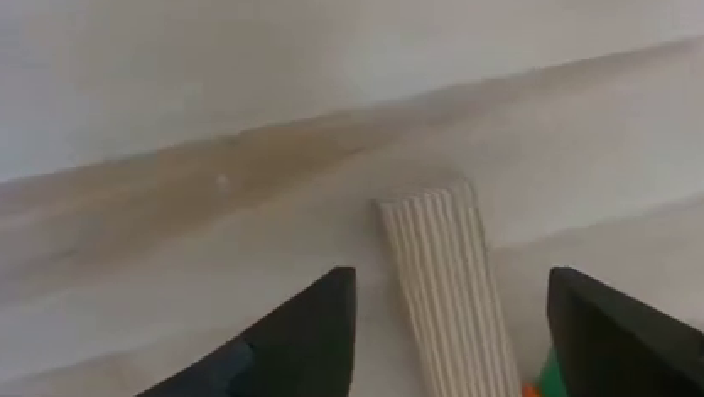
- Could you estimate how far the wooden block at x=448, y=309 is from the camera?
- 140mm
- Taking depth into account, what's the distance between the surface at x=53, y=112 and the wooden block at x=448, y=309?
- 103mm
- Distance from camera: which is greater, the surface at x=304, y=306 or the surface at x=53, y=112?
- The surface at x=53, y=112
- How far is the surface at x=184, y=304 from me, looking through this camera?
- 143mm
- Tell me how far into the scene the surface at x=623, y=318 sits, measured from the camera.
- 76mm
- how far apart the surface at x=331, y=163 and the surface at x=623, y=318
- 81mm
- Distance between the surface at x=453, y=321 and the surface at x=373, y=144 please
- 50mm
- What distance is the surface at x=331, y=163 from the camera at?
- 139mm
